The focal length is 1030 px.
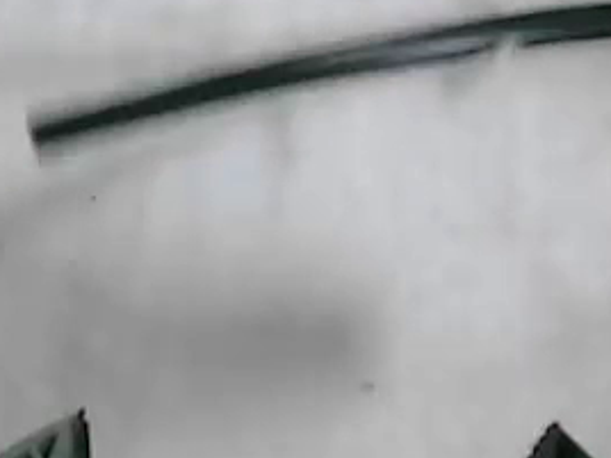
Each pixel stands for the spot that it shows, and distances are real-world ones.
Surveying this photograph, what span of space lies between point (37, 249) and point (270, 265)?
1.43 inches

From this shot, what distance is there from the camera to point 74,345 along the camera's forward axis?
15.5 centimetres

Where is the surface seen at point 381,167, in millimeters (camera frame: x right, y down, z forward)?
(11, -9, 155)

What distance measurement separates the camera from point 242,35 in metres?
0.156

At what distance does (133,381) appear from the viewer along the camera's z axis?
0.155m

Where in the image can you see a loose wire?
(49, 128)

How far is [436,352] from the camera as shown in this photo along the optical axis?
0.154 m

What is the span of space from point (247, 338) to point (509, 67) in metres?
0.054

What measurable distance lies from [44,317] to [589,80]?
0.087 metres

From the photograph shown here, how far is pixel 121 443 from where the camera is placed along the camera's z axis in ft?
0.507

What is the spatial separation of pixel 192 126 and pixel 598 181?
5.9 centimetres

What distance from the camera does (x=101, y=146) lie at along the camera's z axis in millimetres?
156

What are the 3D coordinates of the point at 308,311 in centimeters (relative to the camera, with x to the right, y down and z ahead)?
(0.1, 1.2, 15.4)

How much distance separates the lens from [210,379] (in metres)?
0.154

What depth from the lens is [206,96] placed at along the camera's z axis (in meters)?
0.156
